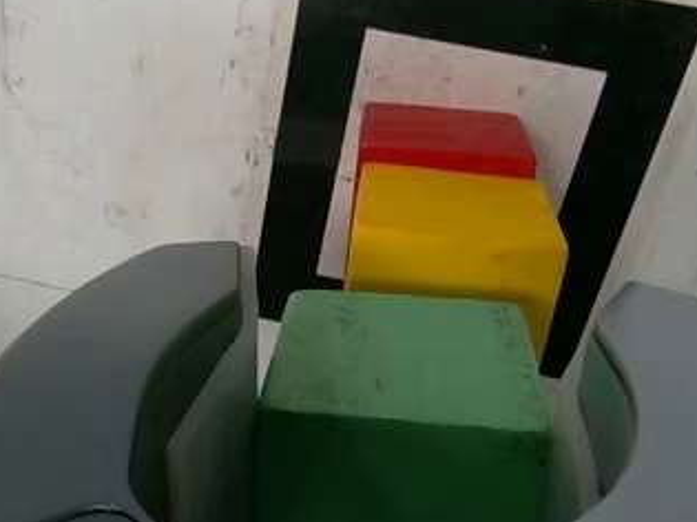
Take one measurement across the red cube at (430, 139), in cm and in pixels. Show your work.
Real size ≈ 3.9 cm
Edge pixels: (358, 135), (533, 145)
Size in the image = sqrt((533 - 358)^2 + (145 - 135)^2) = 175 px
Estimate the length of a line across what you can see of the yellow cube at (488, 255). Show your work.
Real size ≈ 3.9 cm
Edge pixels: (353, 219), (563, 275)
Size in the image = sqrt((563 - 353)^2 + (275 - 219)^2) = 217 px
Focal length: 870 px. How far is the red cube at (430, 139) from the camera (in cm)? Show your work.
Distance = focal length * real size / size in the image = 870 * 3.9 / 175 = 19.4 cm
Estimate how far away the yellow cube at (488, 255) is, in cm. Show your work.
Distance = focal length * real size / size in the image = 870 * 3.9 / 217 = 15.6 cm
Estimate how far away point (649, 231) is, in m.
0.230
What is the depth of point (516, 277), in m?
0.152
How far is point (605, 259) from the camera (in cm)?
23.6
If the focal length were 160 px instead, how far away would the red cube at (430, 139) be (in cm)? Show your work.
Distance = focal length * real size / size in the image = 160 * 3.9 / 175 = 3.6 cm
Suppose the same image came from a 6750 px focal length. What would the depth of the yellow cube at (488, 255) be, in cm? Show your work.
Distance = focal length * real size / size in the image = 6750 * 3.9 / 217 = 121.3 cm
